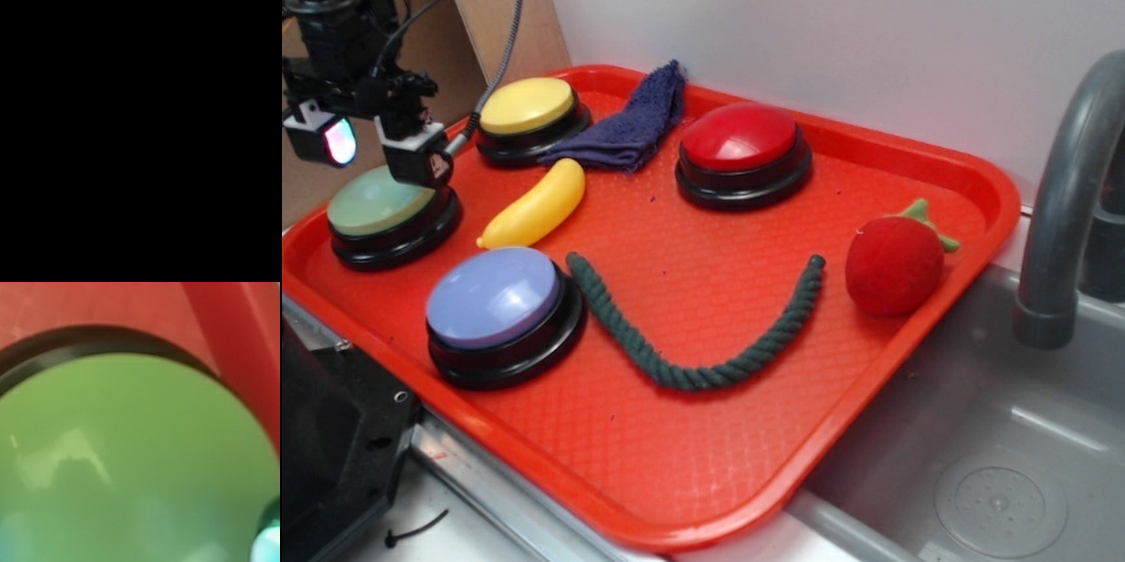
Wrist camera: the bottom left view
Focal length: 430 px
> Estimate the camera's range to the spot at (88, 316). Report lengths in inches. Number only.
4.3
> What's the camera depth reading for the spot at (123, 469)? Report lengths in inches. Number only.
3.0
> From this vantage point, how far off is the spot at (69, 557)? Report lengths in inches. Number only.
2.9
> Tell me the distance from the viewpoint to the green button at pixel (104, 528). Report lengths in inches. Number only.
3.0
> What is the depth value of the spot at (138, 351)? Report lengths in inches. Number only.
3.6
